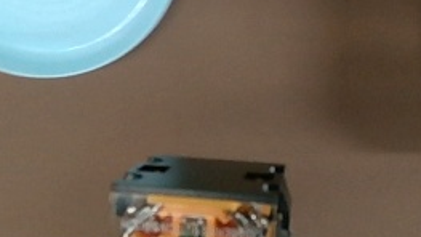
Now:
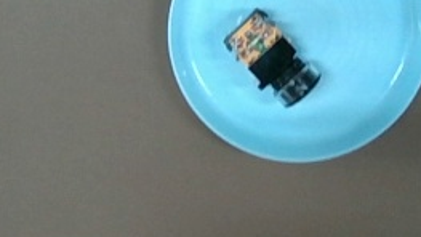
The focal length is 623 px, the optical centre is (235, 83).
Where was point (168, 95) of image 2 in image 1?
out of view
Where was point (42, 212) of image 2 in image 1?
out of view
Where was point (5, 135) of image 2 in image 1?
out of view
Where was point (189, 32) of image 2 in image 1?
out of view
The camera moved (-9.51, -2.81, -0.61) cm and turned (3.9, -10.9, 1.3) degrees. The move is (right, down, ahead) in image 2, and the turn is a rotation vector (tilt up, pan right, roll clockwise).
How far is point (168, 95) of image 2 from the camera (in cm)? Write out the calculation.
Match in image 1: out of view, so can't triangulate
Depth ≈ 46.2 cm
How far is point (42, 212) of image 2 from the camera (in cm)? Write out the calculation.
Match in image 1: out of view, so can't triangulate
Depth ≈ 48.1 cm
